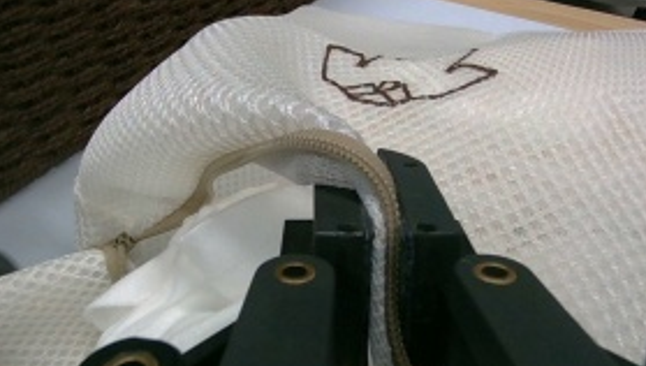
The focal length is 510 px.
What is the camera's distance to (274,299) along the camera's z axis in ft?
0.215

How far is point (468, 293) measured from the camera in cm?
6.6

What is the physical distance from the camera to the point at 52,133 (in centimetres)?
27.3

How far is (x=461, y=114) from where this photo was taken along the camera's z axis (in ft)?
0.510

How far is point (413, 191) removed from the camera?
91 mm

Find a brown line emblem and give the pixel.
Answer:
[394, 70]

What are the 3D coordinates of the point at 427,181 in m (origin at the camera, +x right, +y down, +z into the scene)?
(0.020, 0.000, 0.095)

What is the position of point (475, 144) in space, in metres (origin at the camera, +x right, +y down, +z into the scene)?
(0.043, -0.011, 0.142)

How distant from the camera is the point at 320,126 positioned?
10.9 cm

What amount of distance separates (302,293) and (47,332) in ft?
0.455

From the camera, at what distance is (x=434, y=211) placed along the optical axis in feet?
0.278

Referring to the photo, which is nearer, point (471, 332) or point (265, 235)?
point (471, 332)

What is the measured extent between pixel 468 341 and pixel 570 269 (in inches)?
2.36

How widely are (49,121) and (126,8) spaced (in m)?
0.076

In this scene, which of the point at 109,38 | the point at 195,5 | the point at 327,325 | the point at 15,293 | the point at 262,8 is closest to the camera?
the point at 327,325

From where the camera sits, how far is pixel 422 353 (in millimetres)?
82

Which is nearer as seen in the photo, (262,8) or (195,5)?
(195,5)

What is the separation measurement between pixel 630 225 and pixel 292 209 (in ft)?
0.269
